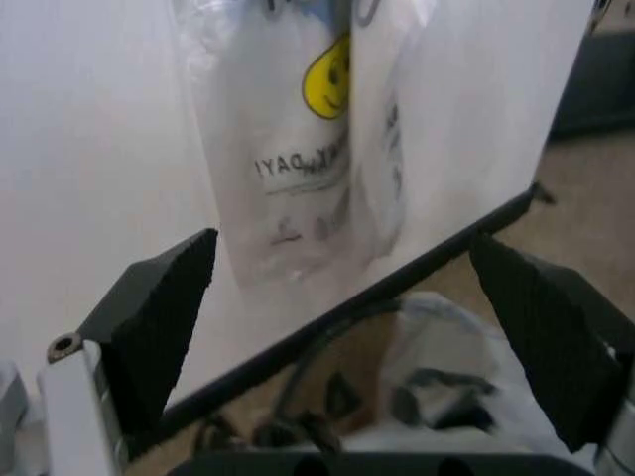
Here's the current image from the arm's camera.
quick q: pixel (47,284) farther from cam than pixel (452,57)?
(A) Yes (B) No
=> B
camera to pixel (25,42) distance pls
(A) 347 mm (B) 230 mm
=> B
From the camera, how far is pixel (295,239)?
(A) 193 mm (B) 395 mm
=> B
